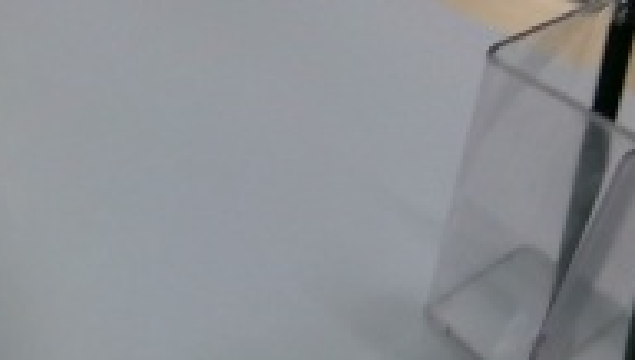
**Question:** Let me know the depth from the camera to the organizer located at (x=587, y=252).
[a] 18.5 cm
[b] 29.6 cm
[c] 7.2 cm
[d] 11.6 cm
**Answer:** a

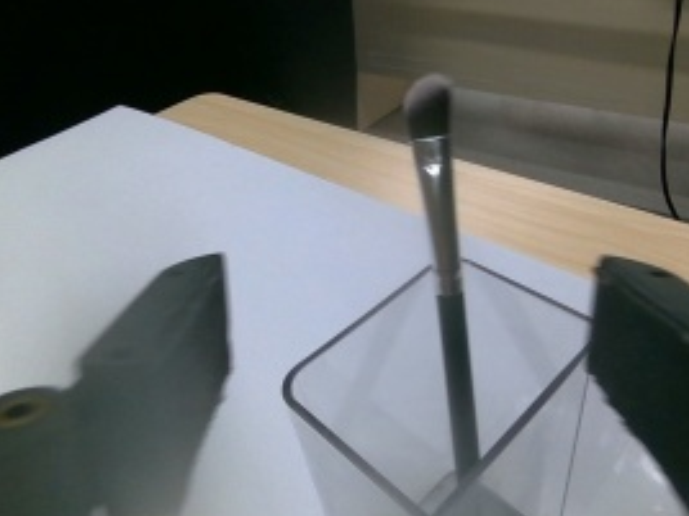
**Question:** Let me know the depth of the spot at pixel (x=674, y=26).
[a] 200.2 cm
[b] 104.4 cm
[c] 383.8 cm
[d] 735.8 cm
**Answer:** b

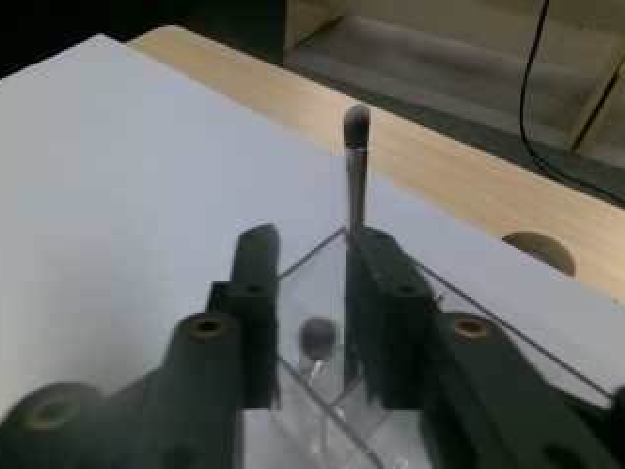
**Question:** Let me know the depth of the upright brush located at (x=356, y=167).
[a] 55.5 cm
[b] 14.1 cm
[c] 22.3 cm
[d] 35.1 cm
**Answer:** b

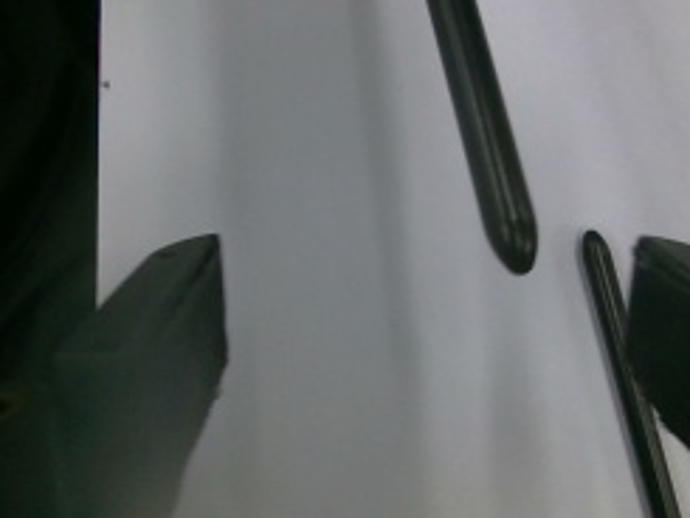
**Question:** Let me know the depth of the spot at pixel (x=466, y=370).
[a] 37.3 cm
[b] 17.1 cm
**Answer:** b

